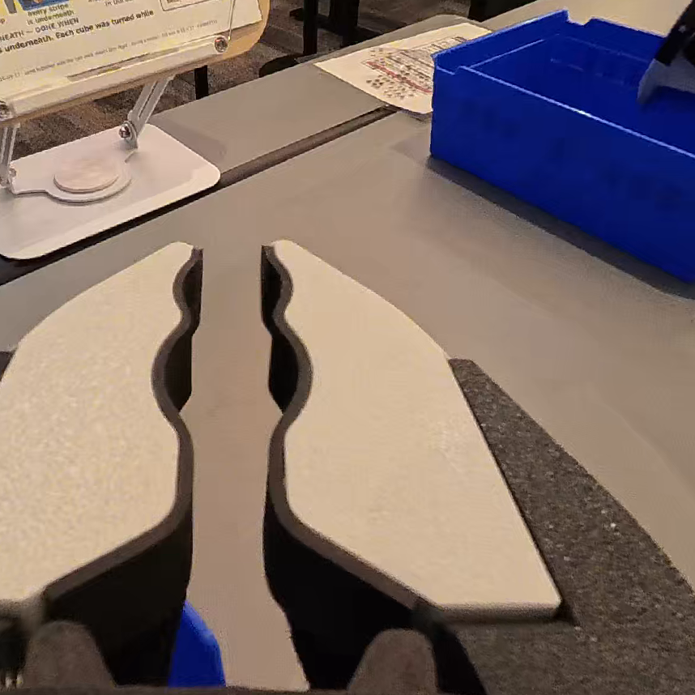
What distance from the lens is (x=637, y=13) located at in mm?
1113

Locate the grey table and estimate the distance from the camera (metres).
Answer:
[579,387], 0.471 metres

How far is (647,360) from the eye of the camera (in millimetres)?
497

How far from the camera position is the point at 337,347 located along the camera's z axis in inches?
3.92

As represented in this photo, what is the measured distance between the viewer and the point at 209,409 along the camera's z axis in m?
0.420

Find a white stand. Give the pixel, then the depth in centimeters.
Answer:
[174, 167], 61.5 centimeters

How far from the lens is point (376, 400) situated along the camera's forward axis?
0.091 meters

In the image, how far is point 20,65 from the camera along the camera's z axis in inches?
16.07

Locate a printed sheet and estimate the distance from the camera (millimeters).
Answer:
(394,67), 829 millimeters

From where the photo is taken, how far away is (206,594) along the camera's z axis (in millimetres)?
339
